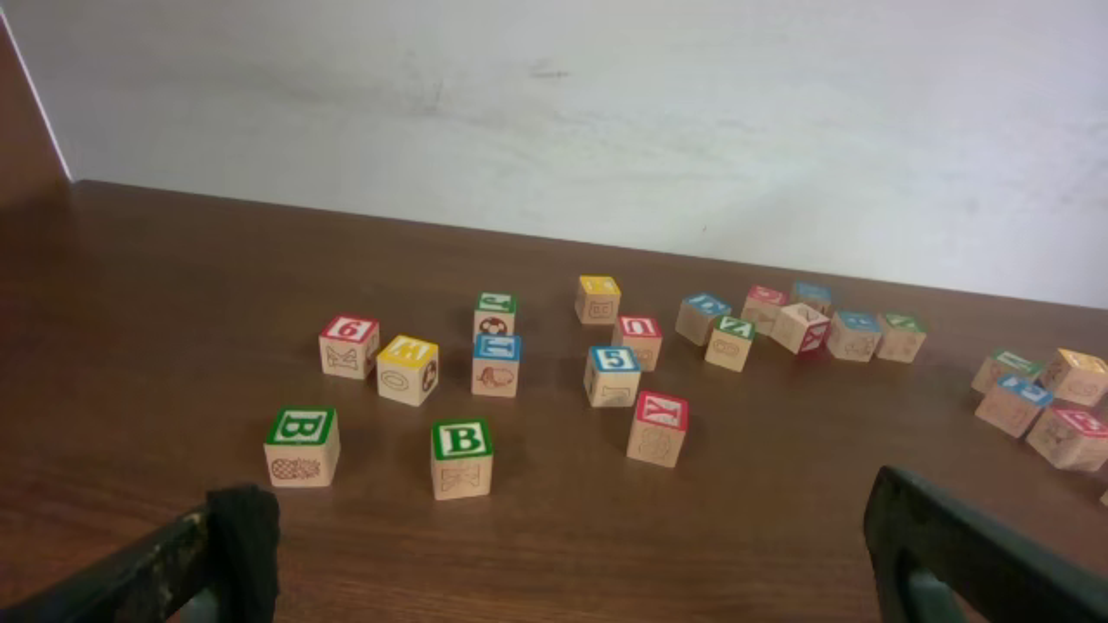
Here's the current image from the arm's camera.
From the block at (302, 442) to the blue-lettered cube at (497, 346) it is fourteen centimetres.
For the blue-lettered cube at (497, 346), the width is three centimetres.
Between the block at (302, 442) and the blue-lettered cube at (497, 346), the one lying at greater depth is the blue-lettered cube.
